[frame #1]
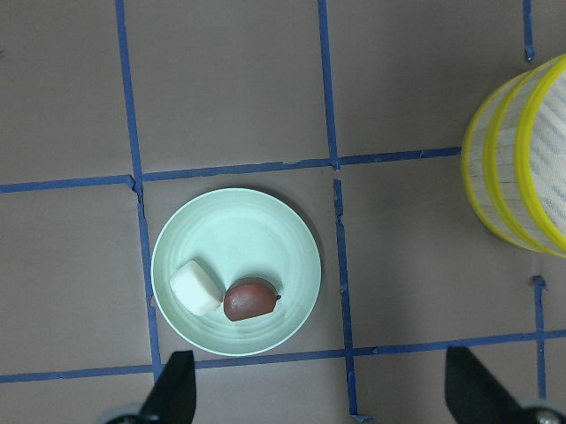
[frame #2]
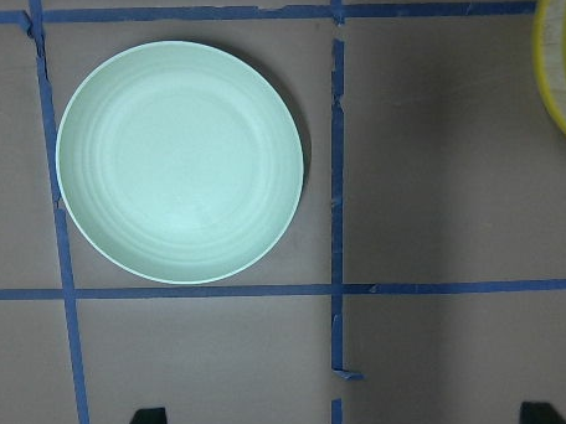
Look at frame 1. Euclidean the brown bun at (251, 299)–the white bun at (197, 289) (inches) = 3
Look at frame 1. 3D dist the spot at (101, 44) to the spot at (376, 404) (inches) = 22
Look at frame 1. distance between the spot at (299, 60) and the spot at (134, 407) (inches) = 19
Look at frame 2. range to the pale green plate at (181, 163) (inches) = 19
